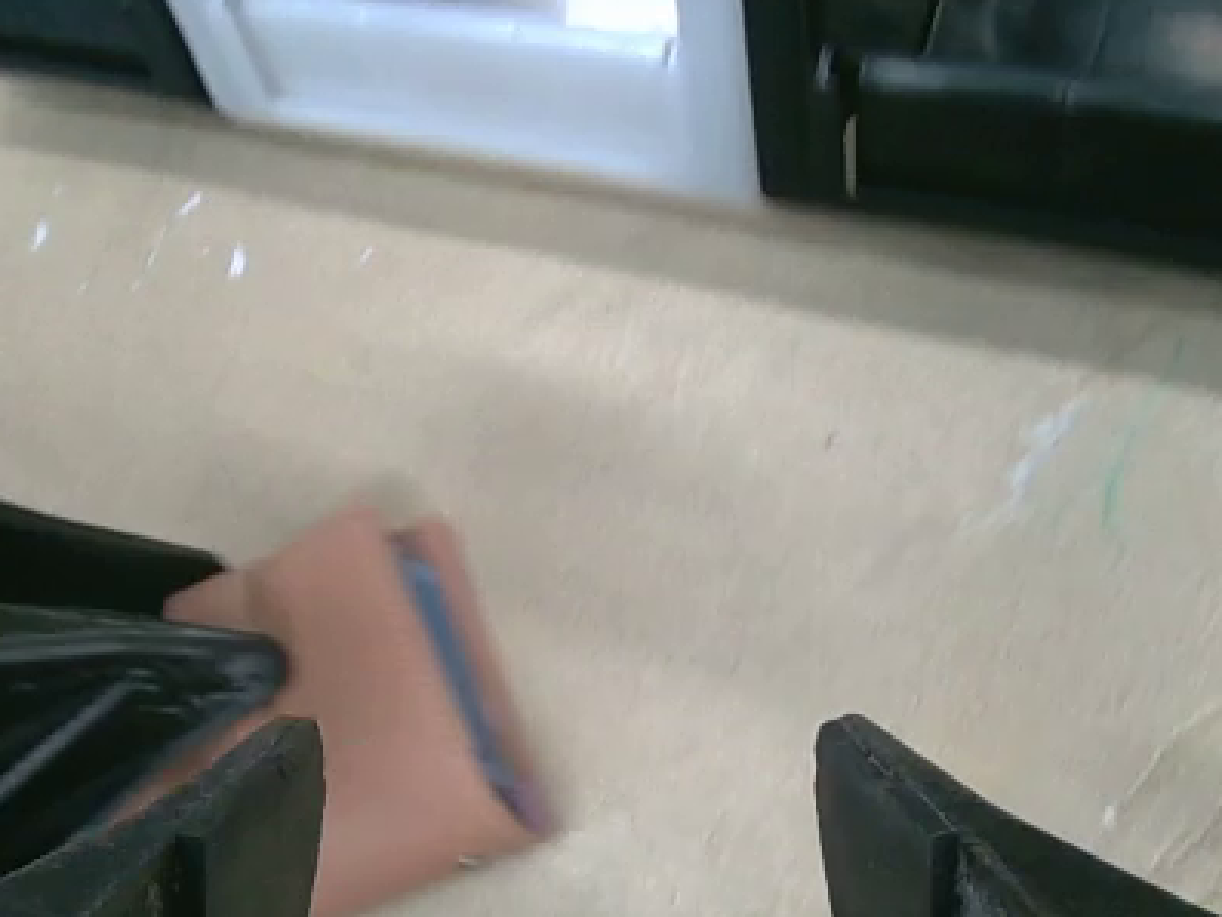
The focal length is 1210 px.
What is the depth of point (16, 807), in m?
0.227
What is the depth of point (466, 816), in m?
0.246
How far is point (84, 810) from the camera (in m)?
0.240
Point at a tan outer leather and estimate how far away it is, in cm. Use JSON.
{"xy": [417, 810], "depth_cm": 25.0}
